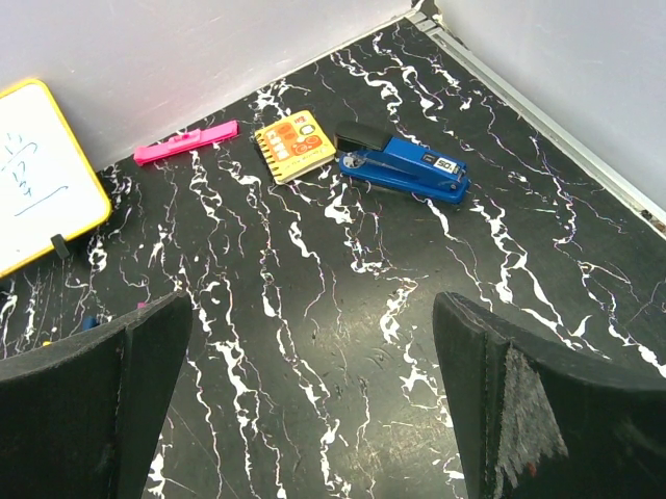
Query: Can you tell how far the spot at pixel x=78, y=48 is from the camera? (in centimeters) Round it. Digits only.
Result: 52
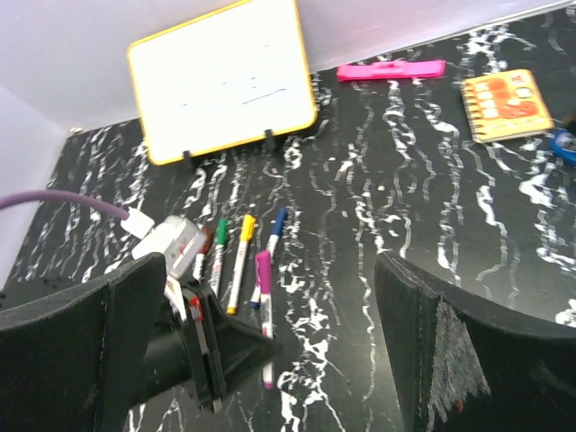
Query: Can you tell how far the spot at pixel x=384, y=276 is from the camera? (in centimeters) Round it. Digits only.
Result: 13
